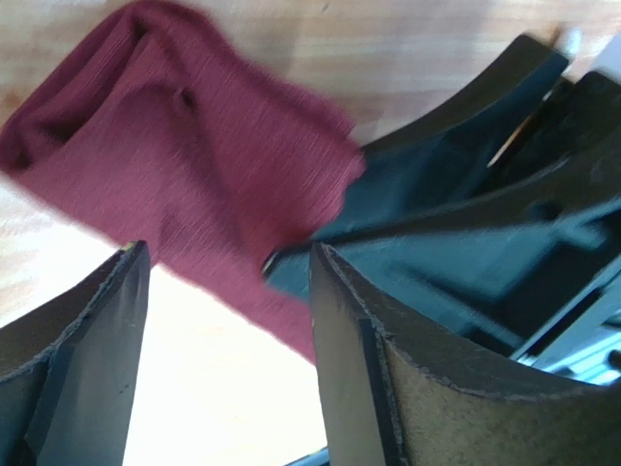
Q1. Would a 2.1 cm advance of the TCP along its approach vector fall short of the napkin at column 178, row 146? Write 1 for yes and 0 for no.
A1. 1

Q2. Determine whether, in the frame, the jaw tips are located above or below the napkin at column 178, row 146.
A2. below

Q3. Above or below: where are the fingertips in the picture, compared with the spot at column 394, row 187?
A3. below

